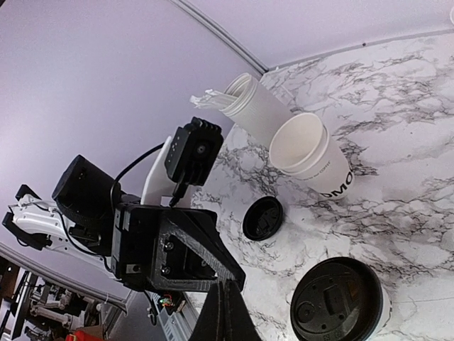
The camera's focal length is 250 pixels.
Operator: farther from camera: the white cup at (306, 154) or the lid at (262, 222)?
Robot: The lid is farther.
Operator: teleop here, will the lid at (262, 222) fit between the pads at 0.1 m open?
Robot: yes
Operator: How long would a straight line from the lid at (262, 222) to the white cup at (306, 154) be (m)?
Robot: approx 0.21 m
